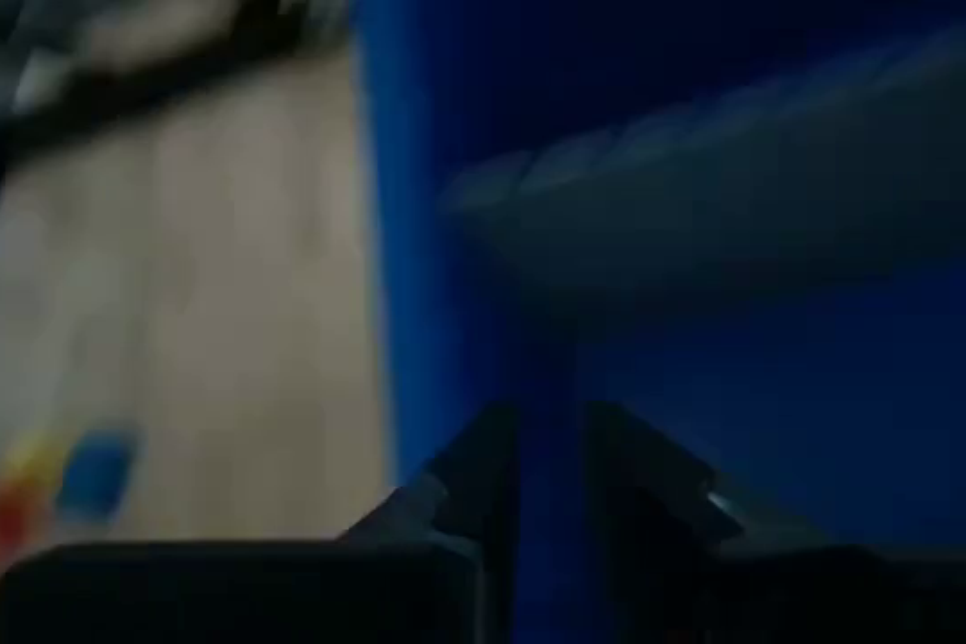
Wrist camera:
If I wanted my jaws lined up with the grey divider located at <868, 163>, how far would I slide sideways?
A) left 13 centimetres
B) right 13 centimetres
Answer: B
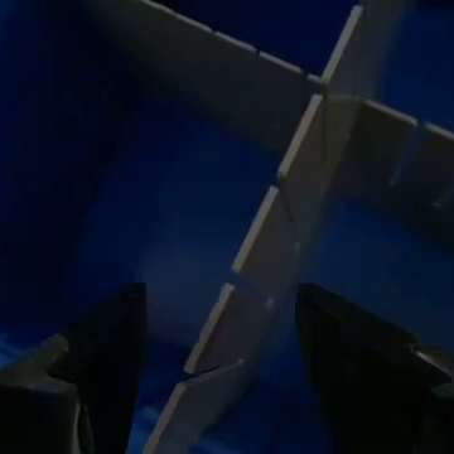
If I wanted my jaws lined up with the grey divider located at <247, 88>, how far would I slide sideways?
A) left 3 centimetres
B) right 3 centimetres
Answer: B
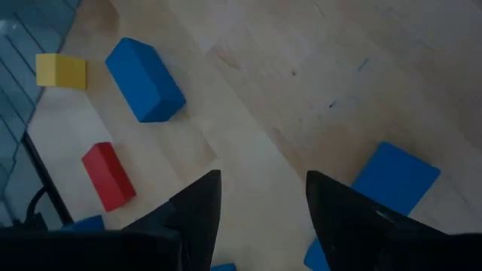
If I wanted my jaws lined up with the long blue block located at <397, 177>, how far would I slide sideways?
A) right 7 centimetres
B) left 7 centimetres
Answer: A
